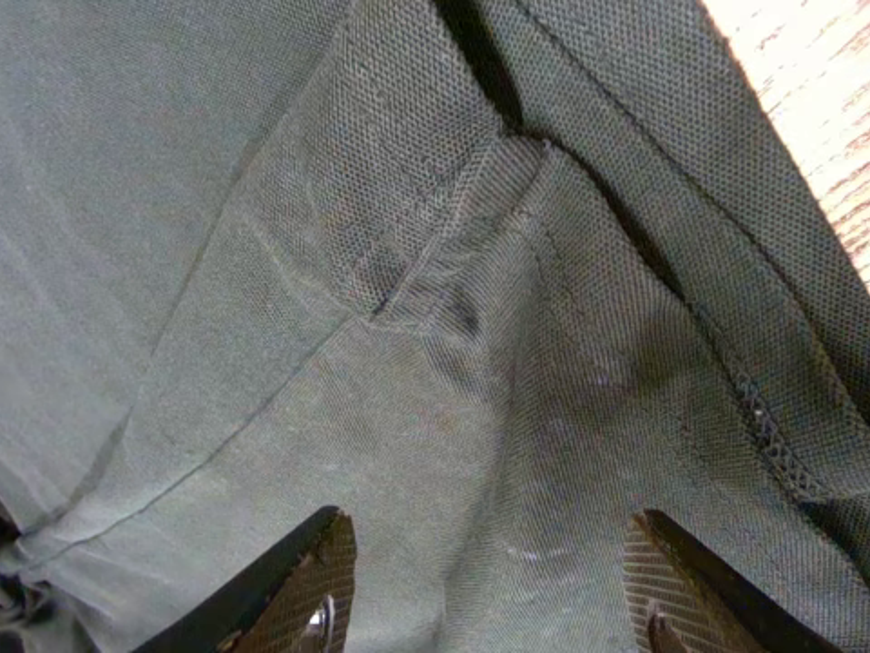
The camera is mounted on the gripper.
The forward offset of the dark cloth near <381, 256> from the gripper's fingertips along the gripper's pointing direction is 48 millimeters.
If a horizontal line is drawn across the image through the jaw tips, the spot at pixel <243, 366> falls above it.
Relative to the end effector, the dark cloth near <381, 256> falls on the left.
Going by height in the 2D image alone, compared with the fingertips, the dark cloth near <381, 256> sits higher.
